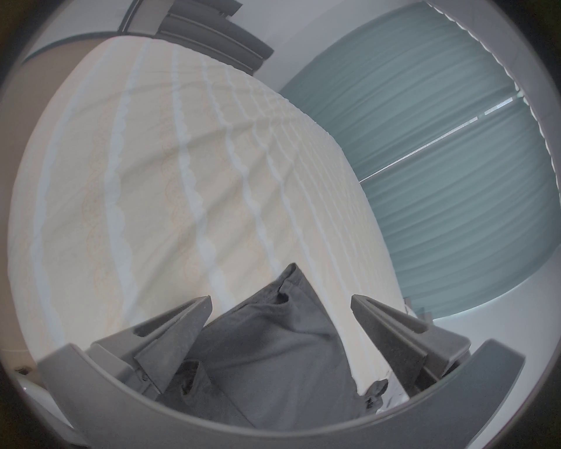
Which is the closer of the two, pixel (260, 250) or pixel (338, 255)?
[1] pixel (338, 255)
[2] pixel (260, 250)
[2]
what is distance between pixel (207, 302) and pixel (272, 208)
[1] 3.3 cm
[2] 15.8 cm
[3] 7.2 cm
[4] 1.5 cm
[2]
How far does pixel (207, 302) lie from the point of view of this shot?
[1] 9.1 cm
[2] 5.8 cm
[3] 14.2 cm
[4] 3.7 cm
[1]
